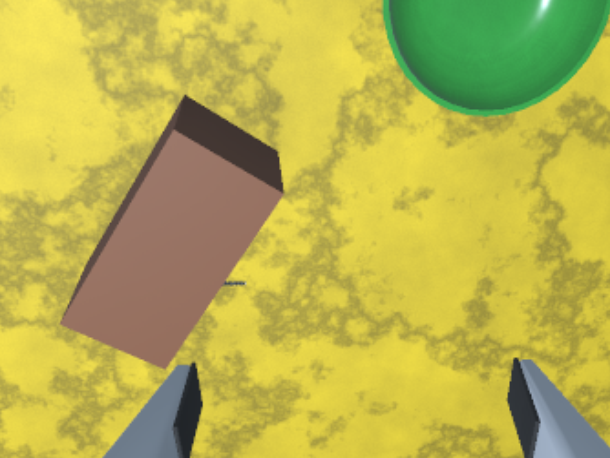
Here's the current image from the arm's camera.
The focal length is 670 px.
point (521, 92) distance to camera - 34cm
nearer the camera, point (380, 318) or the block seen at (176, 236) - the block seen at (176, 236)
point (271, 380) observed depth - 43cm
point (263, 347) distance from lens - 42cm
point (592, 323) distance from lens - 43cm
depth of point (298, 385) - 44cm
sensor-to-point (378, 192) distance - 38cm
